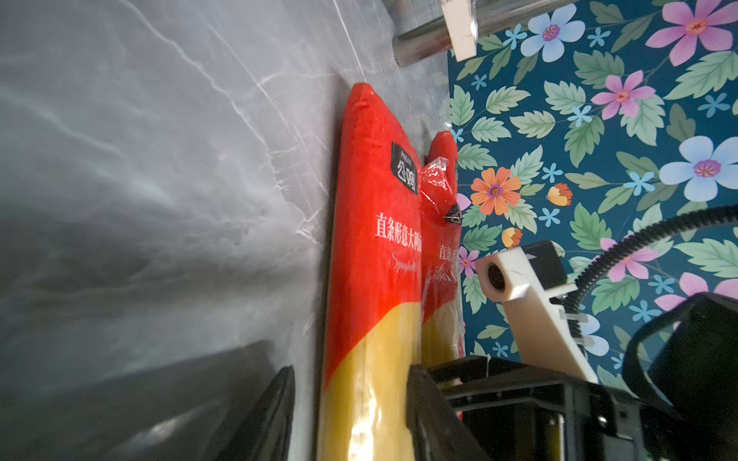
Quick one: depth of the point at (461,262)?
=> about 21.7 in
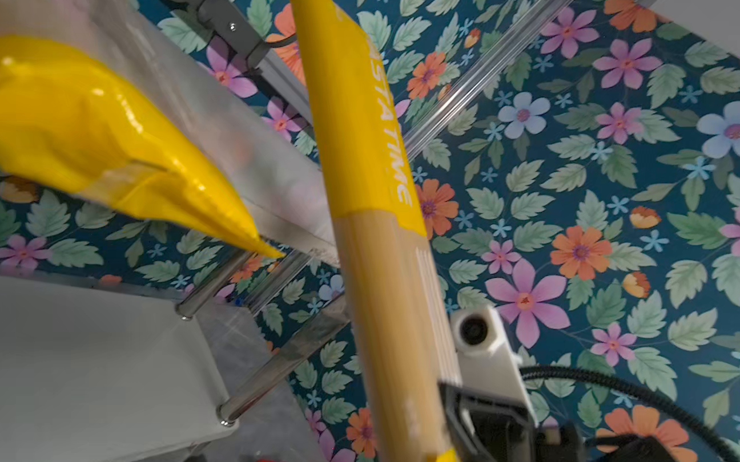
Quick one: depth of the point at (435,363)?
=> about 7.0 in
